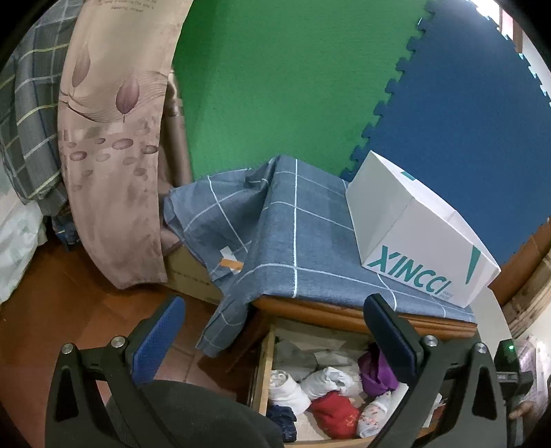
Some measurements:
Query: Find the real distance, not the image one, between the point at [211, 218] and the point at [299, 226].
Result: It comes to 26.1 centimetres.
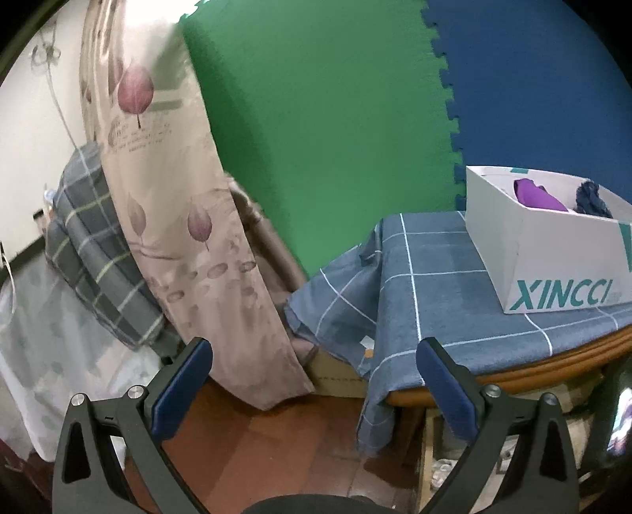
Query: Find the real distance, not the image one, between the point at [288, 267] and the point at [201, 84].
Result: It comes to 59.5 centimetres.
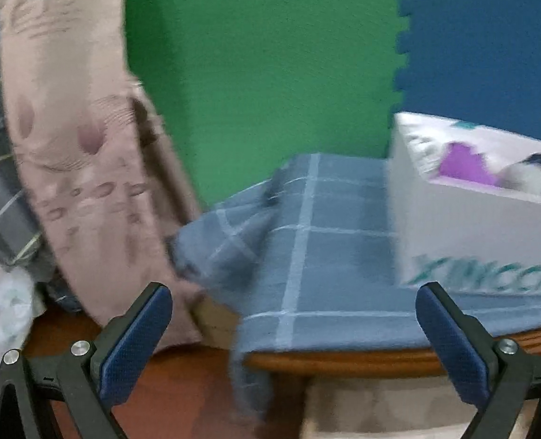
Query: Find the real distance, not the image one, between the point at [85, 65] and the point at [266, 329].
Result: It comes to 54.7 centimetres.
